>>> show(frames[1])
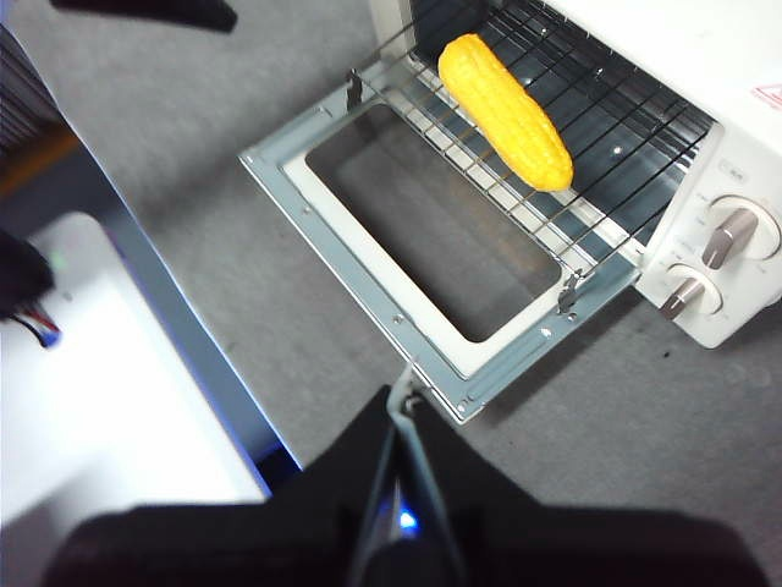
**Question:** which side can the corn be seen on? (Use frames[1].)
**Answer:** right

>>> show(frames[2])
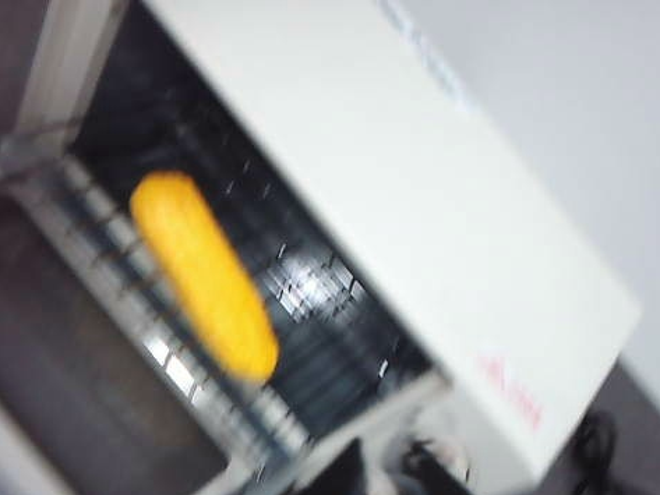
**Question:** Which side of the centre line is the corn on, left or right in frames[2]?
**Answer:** left

